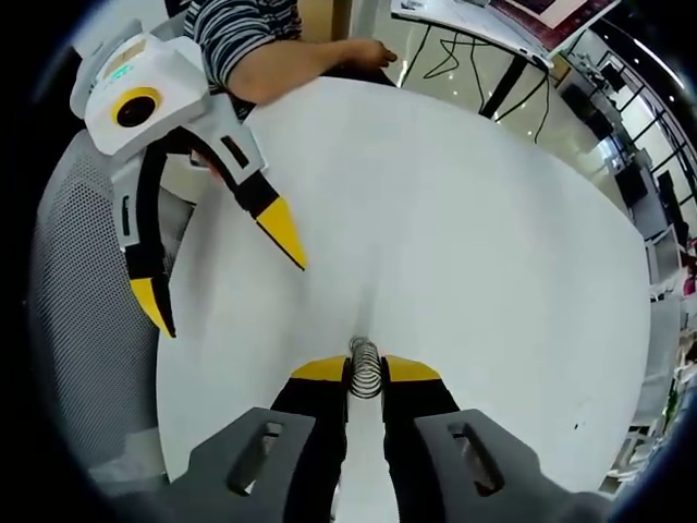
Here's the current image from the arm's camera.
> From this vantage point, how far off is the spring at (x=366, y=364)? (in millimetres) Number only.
119
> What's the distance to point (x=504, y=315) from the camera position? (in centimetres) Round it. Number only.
20
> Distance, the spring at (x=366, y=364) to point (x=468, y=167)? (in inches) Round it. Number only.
10
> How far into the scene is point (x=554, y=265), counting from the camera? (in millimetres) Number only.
223
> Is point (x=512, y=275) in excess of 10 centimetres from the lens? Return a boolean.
true
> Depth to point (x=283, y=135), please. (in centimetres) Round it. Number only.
24
